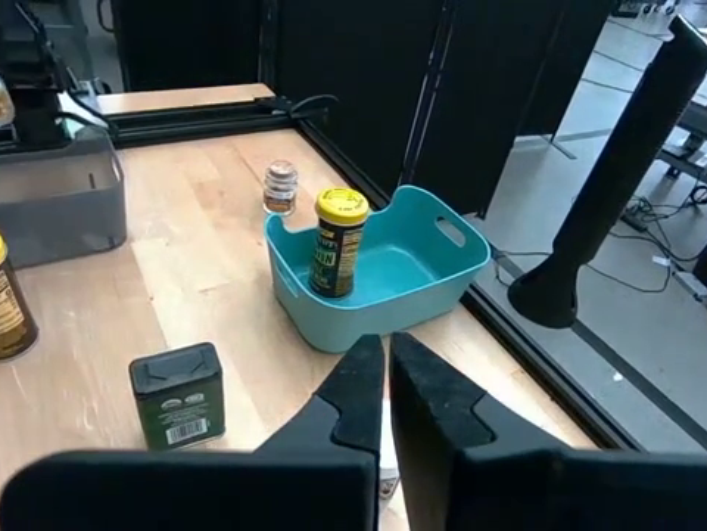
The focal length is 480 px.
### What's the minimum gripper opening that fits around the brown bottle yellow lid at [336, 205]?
49 millimeters.

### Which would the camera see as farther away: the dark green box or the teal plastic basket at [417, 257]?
The teal plastic basket.

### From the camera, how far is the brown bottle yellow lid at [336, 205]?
433 millimeters.

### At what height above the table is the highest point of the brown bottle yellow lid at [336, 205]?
111 millimeters.

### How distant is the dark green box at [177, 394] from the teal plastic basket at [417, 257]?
331 millimeters.

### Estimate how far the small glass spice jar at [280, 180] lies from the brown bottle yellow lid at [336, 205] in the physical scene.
162 millimeters.

